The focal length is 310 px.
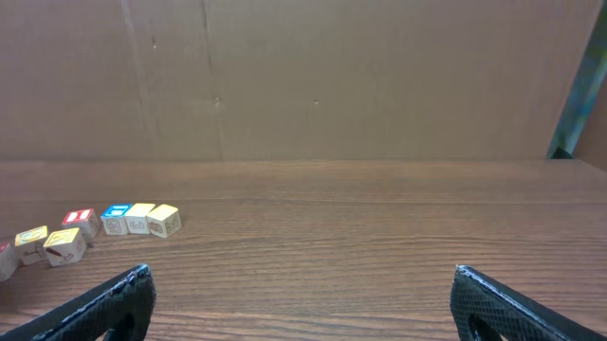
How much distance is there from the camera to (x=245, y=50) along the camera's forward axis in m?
0.543

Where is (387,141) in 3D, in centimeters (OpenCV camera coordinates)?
(17.2, -5.5, 61.0)

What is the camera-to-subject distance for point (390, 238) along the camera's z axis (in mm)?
400

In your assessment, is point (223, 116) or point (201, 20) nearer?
point (201, 20)

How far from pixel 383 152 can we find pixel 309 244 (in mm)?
307

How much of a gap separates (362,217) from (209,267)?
0.219 meters

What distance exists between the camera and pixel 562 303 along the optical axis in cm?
30.2

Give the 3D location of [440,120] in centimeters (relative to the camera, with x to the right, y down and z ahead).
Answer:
(26.8, -9.3, 58.8)

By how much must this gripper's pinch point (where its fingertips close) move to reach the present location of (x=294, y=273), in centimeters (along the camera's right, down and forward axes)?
(-0.7, 8.3, 25.2)

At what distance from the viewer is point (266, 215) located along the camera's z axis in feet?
1.486

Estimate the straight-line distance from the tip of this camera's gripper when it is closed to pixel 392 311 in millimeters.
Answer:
245

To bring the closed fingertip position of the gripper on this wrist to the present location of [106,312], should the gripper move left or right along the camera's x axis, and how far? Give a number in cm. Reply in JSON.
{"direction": "left", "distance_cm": 4.6}

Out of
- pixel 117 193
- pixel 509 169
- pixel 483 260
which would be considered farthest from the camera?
pixel 509 169

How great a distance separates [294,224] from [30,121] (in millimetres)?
598

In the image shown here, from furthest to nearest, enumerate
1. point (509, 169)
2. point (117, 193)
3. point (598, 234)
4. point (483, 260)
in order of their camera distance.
point (509, 169), point (117, 193), point (598, 234), point (483, 260)

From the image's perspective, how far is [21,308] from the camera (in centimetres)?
30.9

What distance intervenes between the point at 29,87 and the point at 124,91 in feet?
0.615

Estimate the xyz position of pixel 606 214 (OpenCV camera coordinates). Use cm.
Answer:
(44.0, 6.5, 44.0)

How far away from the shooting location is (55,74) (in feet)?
1.884

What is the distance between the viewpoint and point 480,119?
1.918 ft

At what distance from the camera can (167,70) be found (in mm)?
562

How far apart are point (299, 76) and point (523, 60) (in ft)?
1.289

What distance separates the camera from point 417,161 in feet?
2.028

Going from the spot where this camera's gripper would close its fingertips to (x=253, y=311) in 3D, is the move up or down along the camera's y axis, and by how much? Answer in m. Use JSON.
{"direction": "down", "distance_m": 0.105}

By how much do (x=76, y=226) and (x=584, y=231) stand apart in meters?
0.666

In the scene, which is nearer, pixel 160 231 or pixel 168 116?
pixel 160 231

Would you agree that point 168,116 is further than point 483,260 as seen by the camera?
Yes
